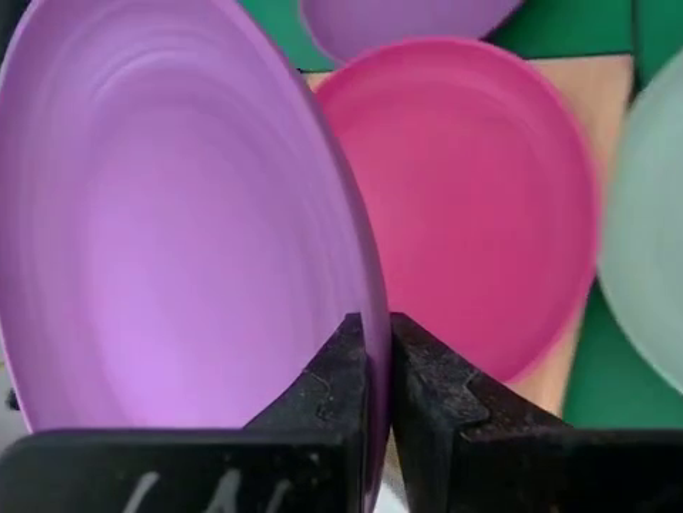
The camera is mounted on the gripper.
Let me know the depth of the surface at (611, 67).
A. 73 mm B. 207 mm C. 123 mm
B
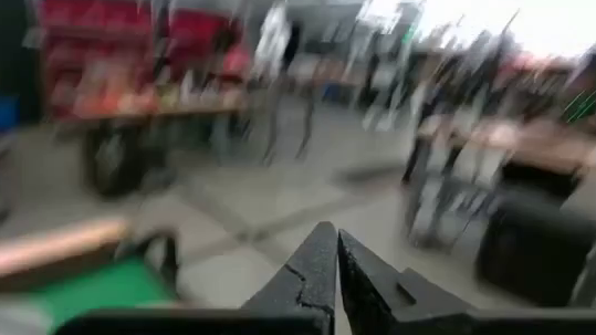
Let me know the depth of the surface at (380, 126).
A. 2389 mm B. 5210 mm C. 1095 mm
B
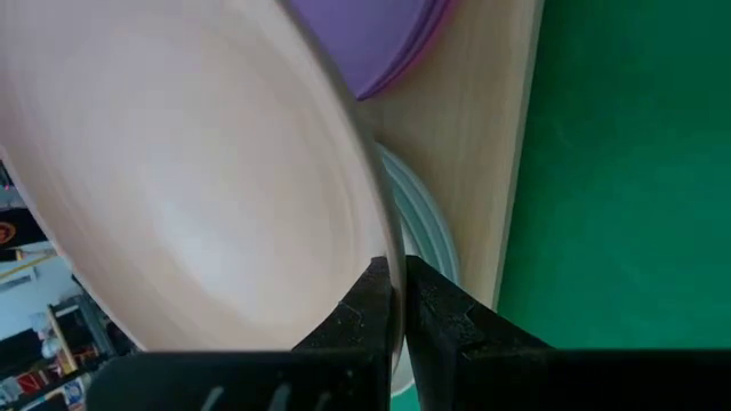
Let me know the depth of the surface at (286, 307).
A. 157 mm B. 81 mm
A
